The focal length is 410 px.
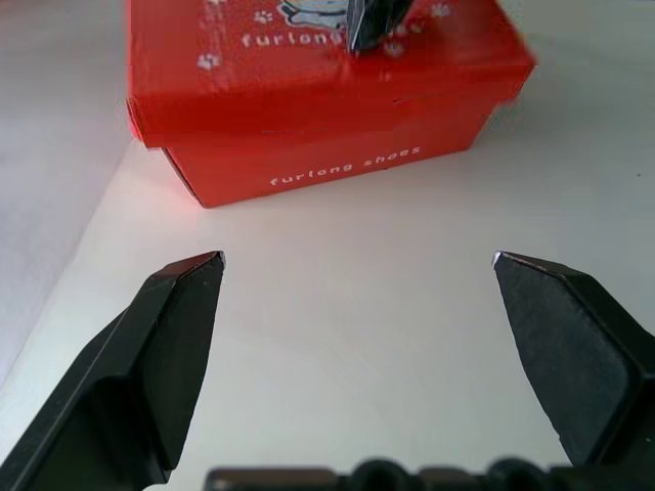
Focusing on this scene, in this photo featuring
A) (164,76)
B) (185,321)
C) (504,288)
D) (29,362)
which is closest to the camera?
(185,321)

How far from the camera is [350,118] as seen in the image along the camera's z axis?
195mm

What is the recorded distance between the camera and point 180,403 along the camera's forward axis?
7.3 cm

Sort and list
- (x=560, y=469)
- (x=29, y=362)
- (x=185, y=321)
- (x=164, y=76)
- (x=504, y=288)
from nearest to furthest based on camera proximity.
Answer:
(x=560, y=469)
(x=185, y=321)
(x=504, y=288)
(x=164, y=76)
(x=29, y=362)

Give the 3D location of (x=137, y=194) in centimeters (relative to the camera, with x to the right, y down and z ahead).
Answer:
(-11.9, -3.3, 25.4)

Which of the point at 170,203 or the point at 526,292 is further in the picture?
the point at 170,203

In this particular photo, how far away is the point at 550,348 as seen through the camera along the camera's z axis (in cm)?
7.8

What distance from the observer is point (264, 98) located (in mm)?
173

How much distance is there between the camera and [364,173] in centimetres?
26.0

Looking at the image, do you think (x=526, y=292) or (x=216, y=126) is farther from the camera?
(x=216, y=126)

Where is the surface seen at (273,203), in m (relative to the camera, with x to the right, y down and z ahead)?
(-0.033, -0.028, 0.254)

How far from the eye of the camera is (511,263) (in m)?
0.096

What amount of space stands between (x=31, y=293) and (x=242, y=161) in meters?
0.144

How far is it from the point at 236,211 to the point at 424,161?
0.412 ft

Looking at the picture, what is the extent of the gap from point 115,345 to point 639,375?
80 millimetres

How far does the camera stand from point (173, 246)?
9.71 inches

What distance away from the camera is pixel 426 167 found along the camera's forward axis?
263 mm

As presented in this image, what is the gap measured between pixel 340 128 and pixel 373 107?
0.061ft

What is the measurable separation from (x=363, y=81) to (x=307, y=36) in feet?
0.114

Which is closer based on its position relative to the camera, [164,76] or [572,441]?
[572,441]

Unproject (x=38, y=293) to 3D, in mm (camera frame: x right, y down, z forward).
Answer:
(-164, 26, 227)

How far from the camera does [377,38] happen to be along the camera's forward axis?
0.176m
